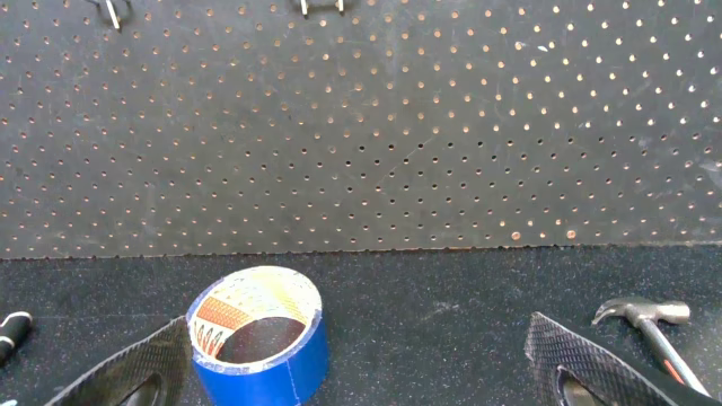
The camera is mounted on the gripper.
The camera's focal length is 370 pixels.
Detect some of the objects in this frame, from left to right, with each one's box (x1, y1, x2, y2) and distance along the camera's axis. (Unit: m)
black pegboard: [0, 0, 722, 257]; 0.330 m
metal pegboard hook: [86, 0, 133, 32]; 0.299 m
blue tape roll: [186, 266, 328, 406]; 0.223 m
claw hammer: [592, 297, 710, 396]; 0.265 m

